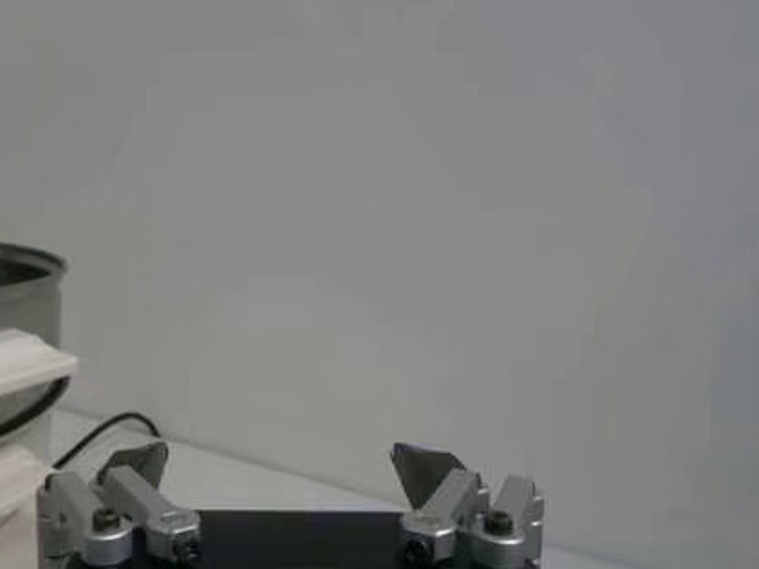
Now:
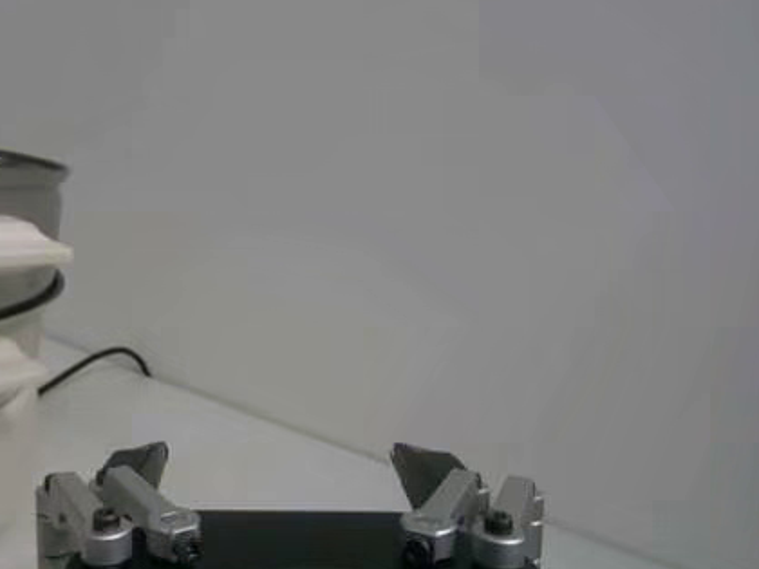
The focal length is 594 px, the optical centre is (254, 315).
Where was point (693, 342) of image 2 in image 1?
[695, 357]
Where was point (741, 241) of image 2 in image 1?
[729, 254]
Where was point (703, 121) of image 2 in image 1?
[676, 143]
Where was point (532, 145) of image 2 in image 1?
[513, 179]
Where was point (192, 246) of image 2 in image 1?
[190, 305]
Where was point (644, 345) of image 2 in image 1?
[647, 364]
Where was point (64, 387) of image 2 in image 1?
[78, 459]
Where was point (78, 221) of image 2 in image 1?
[75, 289]
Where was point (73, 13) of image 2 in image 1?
[50, 89]
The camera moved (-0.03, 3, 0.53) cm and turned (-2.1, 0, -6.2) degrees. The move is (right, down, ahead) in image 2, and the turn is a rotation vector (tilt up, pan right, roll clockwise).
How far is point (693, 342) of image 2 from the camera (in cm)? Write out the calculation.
Match in image 1: (695, 357)
Lens distortion: small
Corrected for the turn = (695, 357) rotated by (2.1, 0, 6.2) degrees = (688, 382)
Parallax in y = 382 - 342 = 40 px
Pixels from centre = 382 - 315 = 67 px
Depth = (focal length * move down - pixels from centre * move ahead) / parallax = (594 * 3 - 67 * 0.53) / 40 = (1782 - 35.51) / 40 = 1746.49 / 40 = 43.7 cm
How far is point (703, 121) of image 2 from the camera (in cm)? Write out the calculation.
Match in image 1: (676, 143)
Lens distortion: small
Corrected for the turn = (676, 143) rotated by (2.1, 0, 6.2) degrees = (698, 166)
Parallax in y = 166 - 121 = 45 px
Pixels from centre = 166 - 315 = -149 px
Depth = (focal length * move down - pixels from centre * move ahead) / parallax = (594 * 3 - (-149) * 0.53) / 45 = (1782 - (-78.97)) / 45 = 1860.97 / 45 = 41.4 cm
